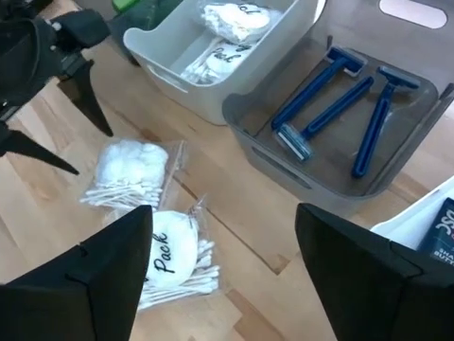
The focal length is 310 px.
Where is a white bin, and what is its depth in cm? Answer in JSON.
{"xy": [166, 47], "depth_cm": 38.5}
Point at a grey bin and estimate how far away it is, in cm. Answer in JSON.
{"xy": [440, 55], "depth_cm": 28.1}
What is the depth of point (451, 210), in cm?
24.7
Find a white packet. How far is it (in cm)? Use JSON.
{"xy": [139, 164], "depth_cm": 32.7}
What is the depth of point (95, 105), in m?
0.308
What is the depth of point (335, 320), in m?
0.090
